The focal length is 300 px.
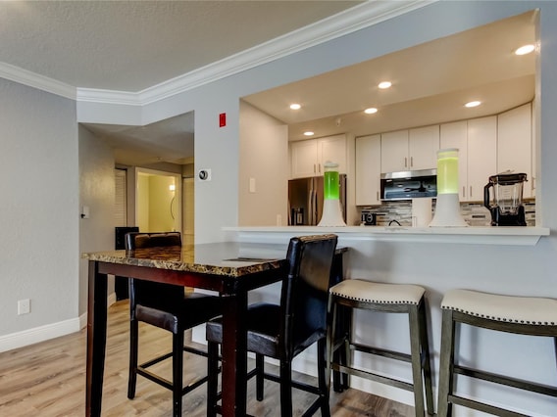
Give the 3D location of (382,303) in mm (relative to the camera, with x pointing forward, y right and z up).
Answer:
(1442, 503, -459)

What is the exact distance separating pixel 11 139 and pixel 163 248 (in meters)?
2.01

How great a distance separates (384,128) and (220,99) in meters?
2.30

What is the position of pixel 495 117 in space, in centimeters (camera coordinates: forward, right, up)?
(334, 244, 102)

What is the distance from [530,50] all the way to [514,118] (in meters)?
1.77

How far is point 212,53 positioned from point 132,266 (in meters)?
1.80

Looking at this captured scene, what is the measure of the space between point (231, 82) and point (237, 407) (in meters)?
2.27

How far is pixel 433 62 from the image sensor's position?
1.84 meters

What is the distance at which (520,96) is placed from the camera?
281 cm

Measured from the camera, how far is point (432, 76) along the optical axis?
201cm

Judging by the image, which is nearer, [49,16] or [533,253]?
[533,253]

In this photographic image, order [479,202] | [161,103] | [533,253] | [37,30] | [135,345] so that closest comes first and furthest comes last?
[533,253] < [135,345] < [37,30] < [161,103] < [479,202]

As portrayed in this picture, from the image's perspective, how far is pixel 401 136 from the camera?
3.92 m

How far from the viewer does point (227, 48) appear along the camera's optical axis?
2273 mm

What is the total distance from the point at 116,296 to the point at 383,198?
3875 millimetres

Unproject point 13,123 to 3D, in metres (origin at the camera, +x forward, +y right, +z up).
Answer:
(2.60, -2.26, 0.73)

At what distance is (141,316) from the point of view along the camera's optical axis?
1.57m

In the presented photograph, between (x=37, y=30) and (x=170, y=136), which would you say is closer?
(x=37, y=30)

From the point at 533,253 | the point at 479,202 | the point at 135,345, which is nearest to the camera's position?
the point at 533,253

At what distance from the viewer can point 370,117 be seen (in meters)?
3.45

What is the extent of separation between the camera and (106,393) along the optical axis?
1849mm

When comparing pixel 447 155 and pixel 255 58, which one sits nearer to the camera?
pixel 447 155

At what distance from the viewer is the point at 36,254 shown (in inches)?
107
